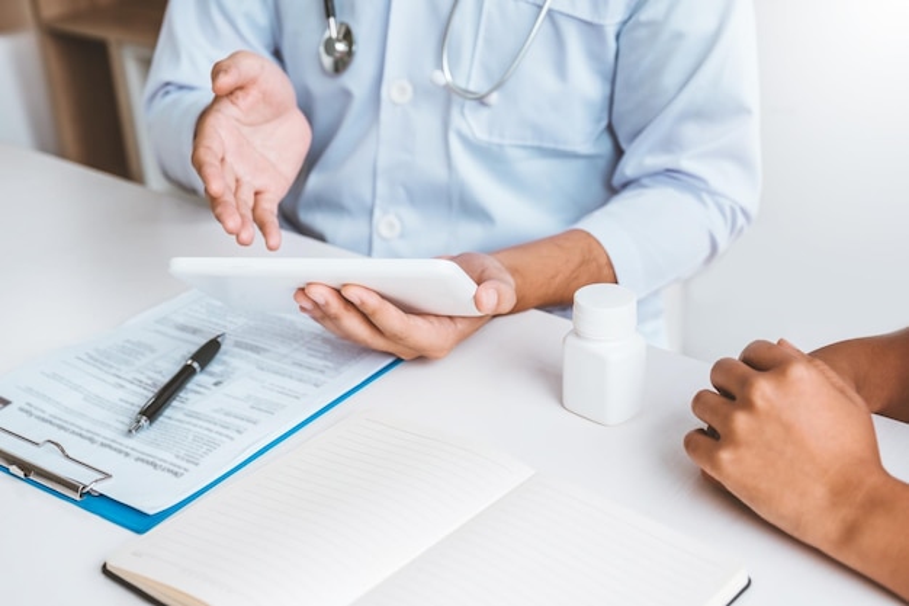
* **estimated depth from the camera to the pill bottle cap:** 44 inches.
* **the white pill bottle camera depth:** 45 inches.
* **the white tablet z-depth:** 45 inches.
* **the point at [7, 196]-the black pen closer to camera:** The black pen.
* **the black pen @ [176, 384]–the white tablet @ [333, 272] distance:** 6 inches.
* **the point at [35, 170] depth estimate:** 65 inches.
